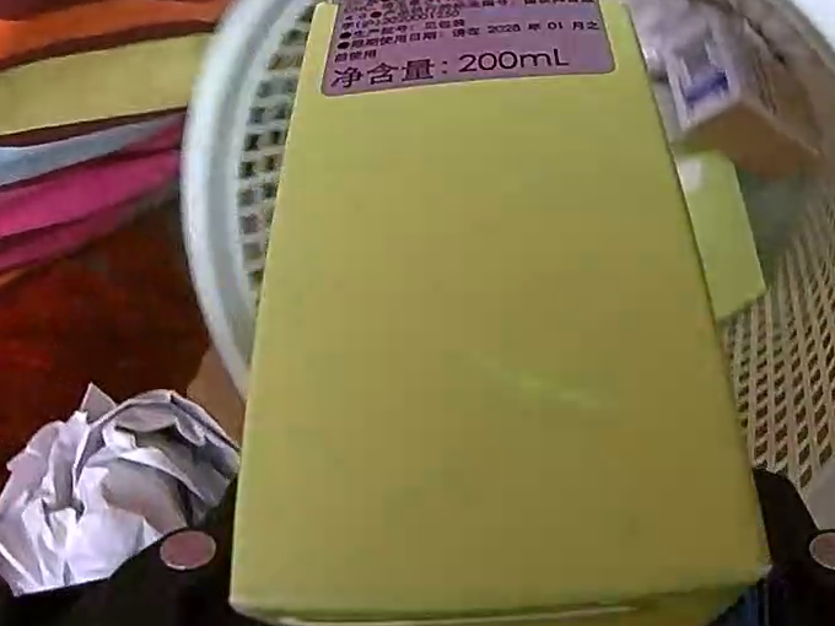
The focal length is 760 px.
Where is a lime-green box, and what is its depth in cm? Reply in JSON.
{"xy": [497, 457], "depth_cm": 6.8}
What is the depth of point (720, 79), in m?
0.284
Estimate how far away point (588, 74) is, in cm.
9.6
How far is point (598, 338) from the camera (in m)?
0.075
